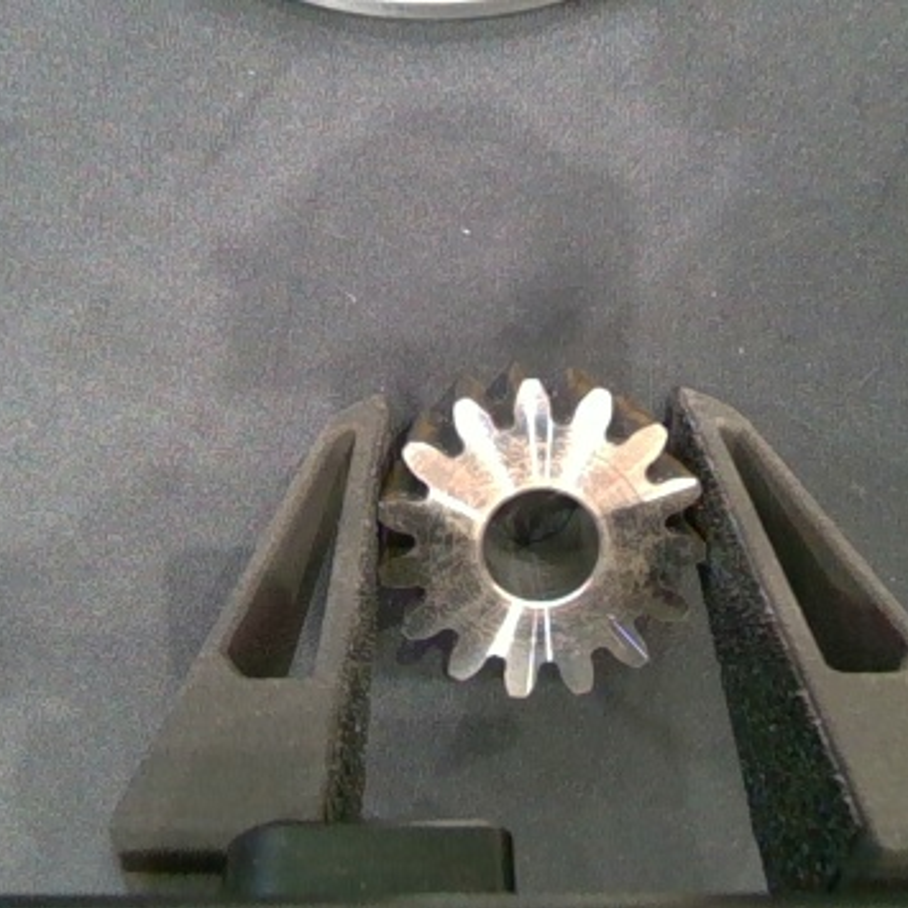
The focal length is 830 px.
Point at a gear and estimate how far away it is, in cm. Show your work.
Pixel: (546, 561)
Endpoints: (400, 532), (686, 532)
Size in pixels = 686 - 400 = 286 px
Actual size ≈ 3.6 cm
Depth = focal length × actual size / size in pixels = 830 × 3.6 / 286 = 10.4 cm
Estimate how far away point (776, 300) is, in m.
0.12
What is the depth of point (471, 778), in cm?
13.8
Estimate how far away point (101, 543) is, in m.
0.13
